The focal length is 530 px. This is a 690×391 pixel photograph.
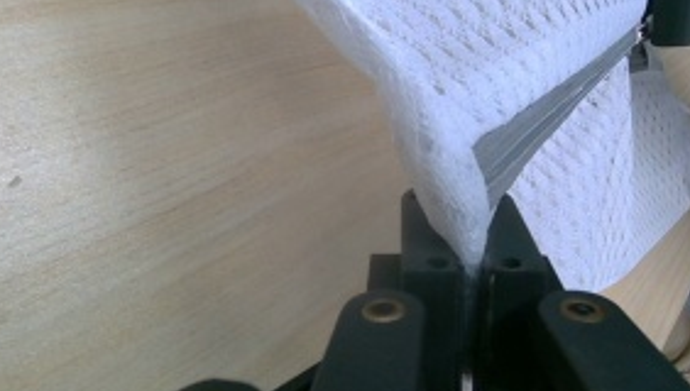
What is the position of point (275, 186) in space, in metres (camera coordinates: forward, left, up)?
(0.131, 0.016, 0.002)

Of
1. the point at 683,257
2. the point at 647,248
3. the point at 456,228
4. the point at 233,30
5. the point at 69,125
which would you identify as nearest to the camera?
the point at 456,228

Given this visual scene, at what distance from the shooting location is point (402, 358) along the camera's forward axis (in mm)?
62

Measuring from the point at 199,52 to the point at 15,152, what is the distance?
0.145 feet

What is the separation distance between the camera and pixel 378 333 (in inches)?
2.62

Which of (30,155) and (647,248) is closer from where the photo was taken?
(30,155)

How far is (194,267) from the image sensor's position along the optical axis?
0.115 metres

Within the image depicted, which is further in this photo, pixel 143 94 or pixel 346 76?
pixel 346 76

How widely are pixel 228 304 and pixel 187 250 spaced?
0.015 m

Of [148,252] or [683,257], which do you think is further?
[683,257]

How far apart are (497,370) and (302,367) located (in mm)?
59

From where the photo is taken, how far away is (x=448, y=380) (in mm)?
78

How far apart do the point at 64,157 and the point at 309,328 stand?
6.3 cm

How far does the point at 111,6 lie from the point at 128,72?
15 mm

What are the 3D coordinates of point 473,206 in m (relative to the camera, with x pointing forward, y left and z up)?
(0.087, -0.022, -0.002)

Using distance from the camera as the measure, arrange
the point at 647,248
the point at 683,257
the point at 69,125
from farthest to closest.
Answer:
the point at 683,257 > the point at 647,248 > the point at 69,125

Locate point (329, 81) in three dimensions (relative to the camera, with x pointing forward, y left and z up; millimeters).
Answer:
(147, 4, 31)

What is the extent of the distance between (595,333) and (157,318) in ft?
0.270

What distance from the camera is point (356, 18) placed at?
9.6 cm

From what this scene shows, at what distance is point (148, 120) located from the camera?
11.7 centimetres

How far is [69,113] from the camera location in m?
0.109

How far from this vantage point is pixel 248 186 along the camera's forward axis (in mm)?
127

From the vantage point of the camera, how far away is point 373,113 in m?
0.154
